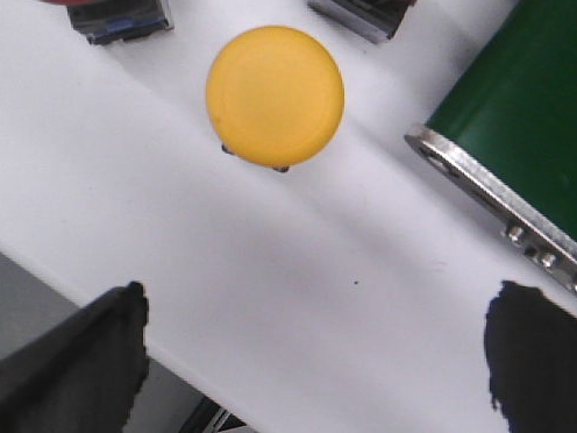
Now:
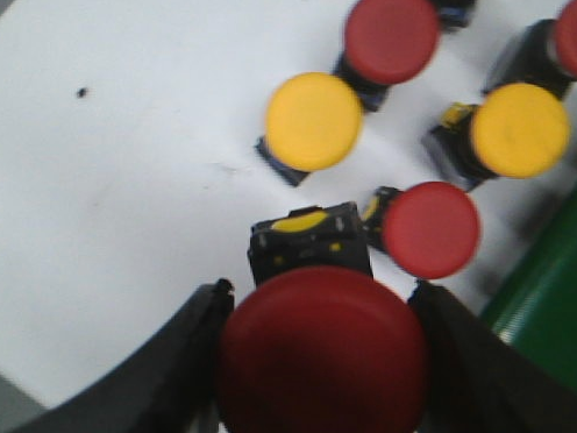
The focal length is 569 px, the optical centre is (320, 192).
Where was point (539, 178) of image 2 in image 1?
out of view
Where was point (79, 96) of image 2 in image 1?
out of view
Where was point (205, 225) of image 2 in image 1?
out of view
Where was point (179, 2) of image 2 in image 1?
out of view
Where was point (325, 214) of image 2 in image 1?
moved
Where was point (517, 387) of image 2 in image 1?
on the gripper
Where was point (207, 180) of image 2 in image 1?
out of view
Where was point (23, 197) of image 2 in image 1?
out of view
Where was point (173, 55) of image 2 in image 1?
out of view
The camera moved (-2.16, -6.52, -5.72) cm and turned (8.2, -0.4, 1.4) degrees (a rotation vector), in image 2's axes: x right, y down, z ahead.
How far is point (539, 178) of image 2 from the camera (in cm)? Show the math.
Match in image 1: out of view, so can't triangulate
Depth by eye ≈ 30.3 cm
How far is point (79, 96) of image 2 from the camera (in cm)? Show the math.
Match in image 1: out of view, so can't triangulate
Depth by eye ≈ 28.3 cm
